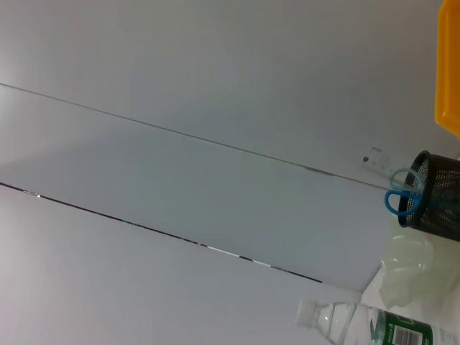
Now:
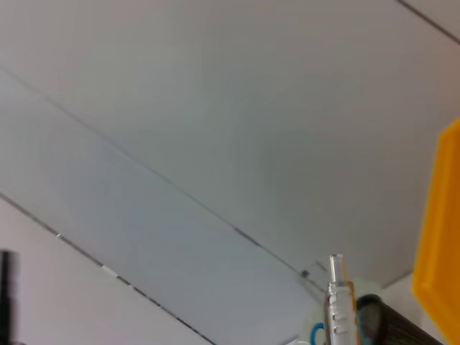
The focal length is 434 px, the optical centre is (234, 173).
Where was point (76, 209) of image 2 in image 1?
[177, 204]
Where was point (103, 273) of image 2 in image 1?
[215, 253]
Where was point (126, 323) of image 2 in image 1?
[249, 286]
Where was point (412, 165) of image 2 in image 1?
[430, 50]
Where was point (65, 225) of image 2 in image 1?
[173, 222]
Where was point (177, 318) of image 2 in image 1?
[289, 271]
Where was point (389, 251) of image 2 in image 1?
[443, 132]
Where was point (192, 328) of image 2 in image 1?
[305, 276]
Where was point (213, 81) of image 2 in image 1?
[247, 50]
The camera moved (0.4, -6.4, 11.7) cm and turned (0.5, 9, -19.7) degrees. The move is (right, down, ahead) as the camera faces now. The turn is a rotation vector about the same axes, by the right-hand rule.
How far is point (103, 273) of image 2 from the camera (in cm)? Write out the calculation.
Same point in image 1: (215, 253)
Lens distortion: small
With the camera's turn undone = (215, 253) rotated by (-0.5, -9, 19.7) degrees = (119, 236)
Shift in y = 236 - 273 = -37 px
Pixels from centre = 236 - 173 = 63 px
Depth = (focal length × move down - pixels from centre × move ahead) / shift = (434 × (-6.4) - 63 × 11.7) / (-37) = (-2777.6 - 737.1) / (-37) = -3514.7 / (-37) = 95.0 cm
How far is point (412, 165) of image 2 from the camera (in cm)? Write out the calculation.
Same point in image 1: (430, 50)
Lens distortion: small
With the camera's turn undone = (430, 50) rotated by (-0.5, -9, 19.7) degrees = (380, 119)
Shift in y = 119 - 165 = -46 px
Pixels from centre = 119 - 173 = -54 px
Depth = (focal length × move down - pixels from centre × move ahead) / shift = (434 × (-6.4) - (-54) × 11.7) / (-46) = (-2777.6 - (-631.8)) / (-46) = -2145.8 / (-46) = 46.6 cm
